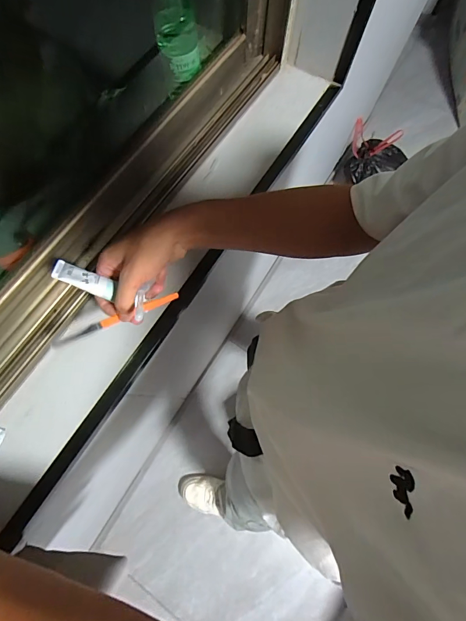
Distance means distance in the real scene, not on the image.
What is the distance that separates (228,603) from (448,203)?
1416mm

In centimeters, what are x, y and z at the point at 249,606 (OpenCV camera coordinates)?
(4.4, 88.7, 128.2)

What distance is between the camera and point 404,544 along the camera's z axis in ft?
0.69

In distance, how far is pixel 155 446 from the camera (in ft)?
4.29

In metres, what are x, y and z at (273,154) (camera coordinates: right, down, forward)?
(0.065, -0.259, 0.556)

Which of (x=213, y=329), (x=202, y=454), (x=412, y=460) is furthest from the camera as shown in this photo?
(x=202, y=454)

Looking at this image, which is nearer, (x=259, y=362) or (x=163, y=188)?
(x=259, y=362)

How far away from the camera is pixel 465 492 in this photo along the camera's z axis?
0.17m

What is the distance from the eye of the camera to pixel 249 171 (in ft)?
1.80

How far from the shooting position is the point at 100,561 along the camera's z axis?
1.455ft

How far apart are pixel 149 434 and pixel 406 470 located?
117.0 centimetres

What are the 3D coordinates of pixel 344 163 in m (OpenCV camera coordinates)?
(0.512, -0.698, 1.594)

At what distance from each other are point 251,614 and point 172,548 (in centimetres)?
29.8

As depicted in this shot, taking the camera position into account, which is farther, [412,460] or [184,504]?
[184,504]

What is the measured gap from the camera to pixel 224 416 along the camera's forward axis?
4.661 feet

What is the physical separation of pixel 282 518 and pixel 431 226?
32.2 centimetres

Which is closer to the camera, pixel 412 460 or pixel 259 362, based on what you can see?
pixel 412 460

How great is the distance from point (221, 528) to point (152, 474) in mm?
290

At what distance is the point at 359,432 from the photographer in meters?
0.23

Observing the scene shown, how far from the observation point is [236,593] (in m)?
1.29

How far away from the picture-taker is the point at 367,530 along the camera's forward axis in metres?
0.24

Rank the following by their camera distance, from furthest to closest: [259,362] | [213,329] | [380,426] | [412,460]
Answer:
[213,329]
[259,362]
[380,426]
[412,460]

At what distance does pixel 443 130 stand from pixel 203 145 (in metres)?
1.93
